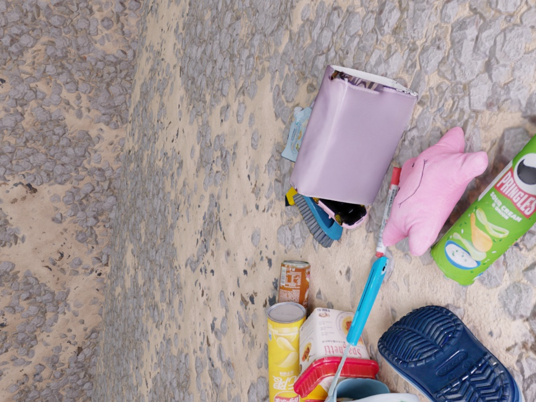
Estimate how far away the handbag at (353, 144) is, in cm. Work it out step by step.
Edge pixels: (372, 73), (330, 200)
Physical span across the line of sight: about 20.8 cm
Span in the image = sqrt((372 - 330)^2 + (200 - 73)^2) = 134 px
Focal length: about 510 px
Depth = focal length * physical span / span in the image = 510 * 20.8 / 134 = 79.2 cm
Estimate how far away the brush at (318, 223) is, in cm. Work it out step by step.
Edge pixels: (293, 195), (338, 239)
Physical span across the line of sight: about 11.5 cm
Span in the image = sqrt((338 - 293)^2 + (239 - 195)^2) = 63 px
Depth = focal length * physical span / span in the image = 510 * 11.5 / 63 = 93.1 cm
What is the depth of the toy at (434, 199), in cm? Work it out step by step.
Edge pixels: (463, 131), (383, 244)
Physical span across the line of sight: about 18.8 cm
Span in the image = sqrt((463 - 383)^2 + (244 - 131)^2) = 138 px
Depth = focal length * physical span / span in the image = 510 * 18.8 / 138 = 69.5 cm
